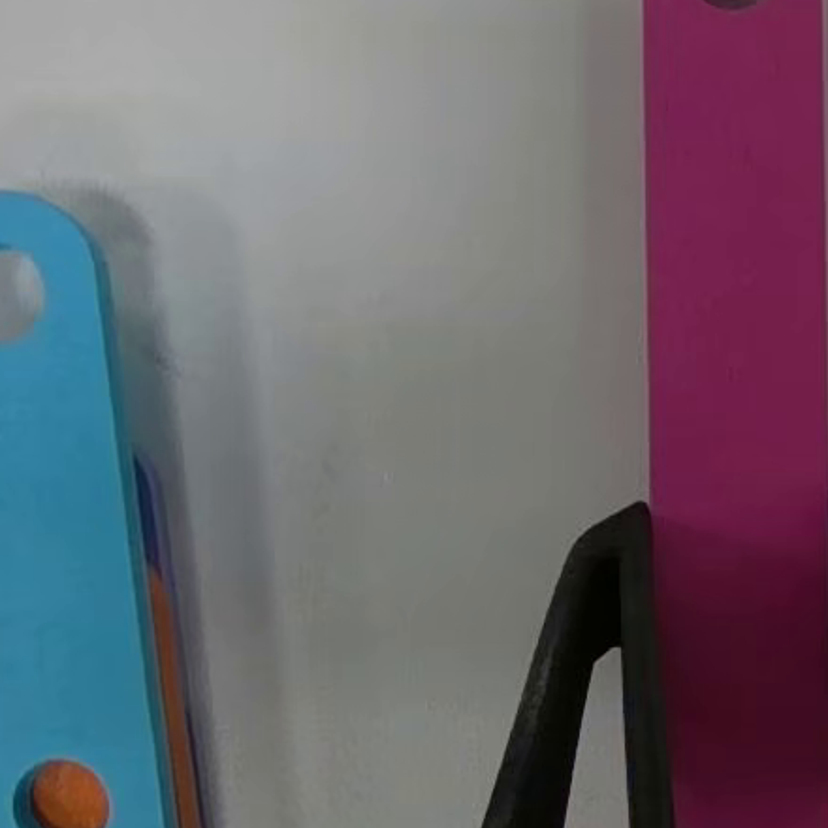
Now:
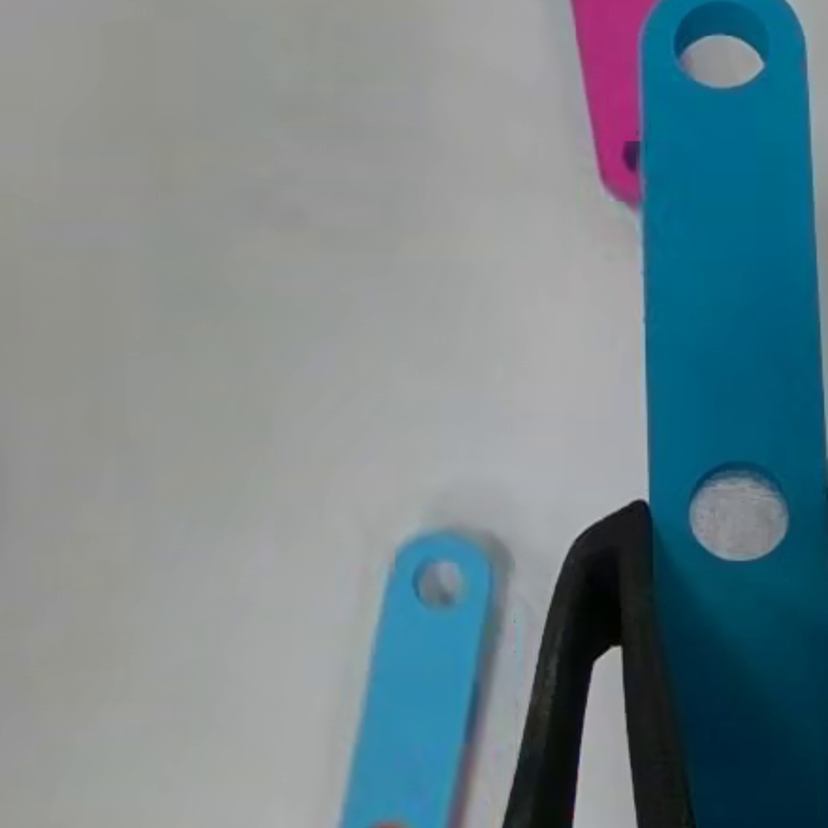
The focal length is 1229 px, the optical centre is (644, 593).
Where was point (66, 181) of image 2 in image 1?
out of view
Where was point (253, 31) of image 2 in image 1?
out of view
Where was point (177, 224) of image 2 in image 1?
out of view
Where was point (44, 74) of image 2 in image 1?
out of view
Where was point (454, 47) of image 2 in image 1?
out of view
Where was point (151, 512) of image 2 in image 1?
out of view
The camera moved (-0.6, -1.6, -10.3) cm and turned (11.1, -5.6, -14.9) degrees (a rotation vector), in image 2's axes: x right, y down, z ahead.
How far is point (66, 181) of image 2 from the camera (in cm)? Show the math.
In image 1: out of view, so can't triangulate
Depth ≈ 26.5 cm
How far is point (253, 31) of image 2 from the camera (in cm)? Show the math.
In image 1: out of view, so can't triangulate
Depth ≈ 26.7 cm
